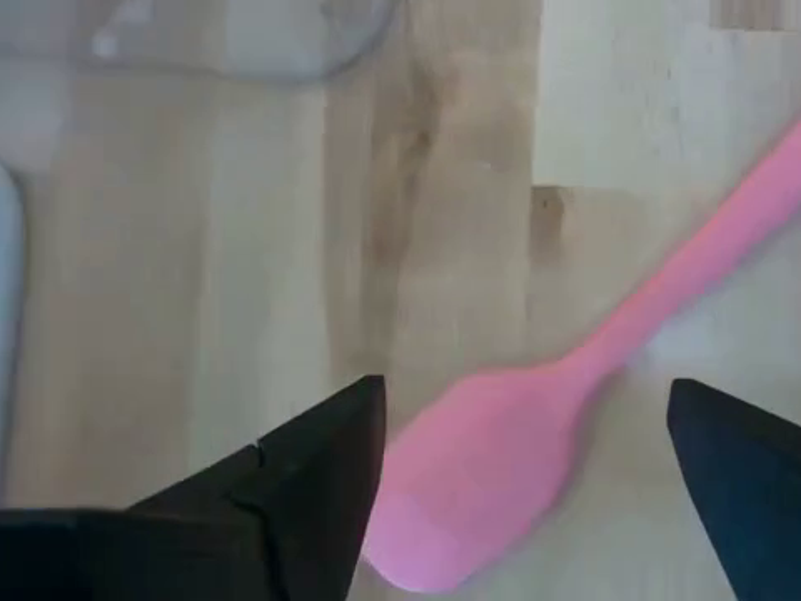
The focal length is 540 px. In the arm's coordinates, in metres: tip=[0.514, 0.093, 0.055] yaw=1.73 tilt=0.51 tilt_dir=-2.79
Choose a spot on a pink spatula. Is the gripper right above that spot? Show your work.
Pink spatula: pixel (611, 336)
Spot straight below the gripper: (533, 397)
Offset right in the picture: about 0.020 m
Offset up in the picture: about 0.015 m
Picture right, in the arm's axes = (cos(yaw), sin(yaw)) = (cos(1.73), sin(1.73)) = (-0.159, 0.987)
Picture up, in the arm's axes = (-sin(yaw), cos(yaw)) = (-0.987, -0.159)
Move = offset right * picture right + offset up * picture up = 0.020 * (-0.159, 0.987) + 0.015 * (-0.987, -0.159) = (-0.018, 0.017) m
Goal = tip + move = (0.514, 0.093) + (-0.018, 0.017) = (0.496, 0.110) m
Length of the move = sqrt((-0.018)^2 + 0.017^2) = 0.025 m
Lined up (within 0.02 m)? 0.025 >= 0.02, so no
